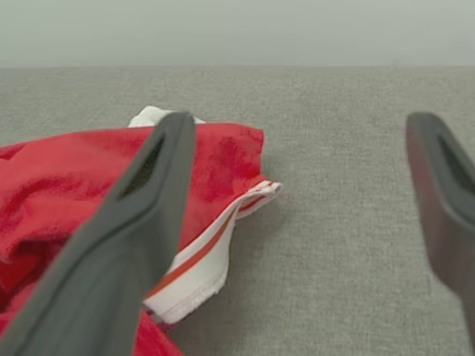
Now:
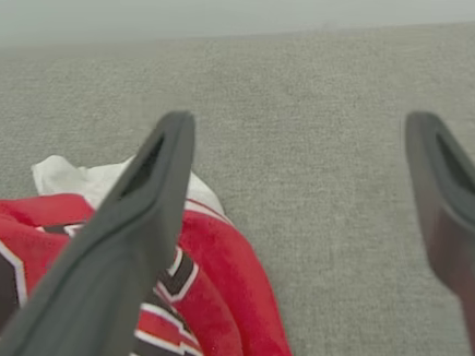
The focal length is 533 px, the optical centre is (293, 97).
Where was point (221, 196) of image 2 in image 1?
[317, 216]
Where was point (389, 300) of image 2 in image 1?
out of view
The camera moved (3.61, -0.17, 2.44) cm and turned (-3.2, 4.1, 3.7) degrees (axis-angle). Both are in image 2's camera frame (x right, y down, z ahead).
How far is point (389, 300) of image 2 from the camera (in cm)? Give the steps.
In image 1: out of view, so can't triangulate
Depth ~ 23.5 cm
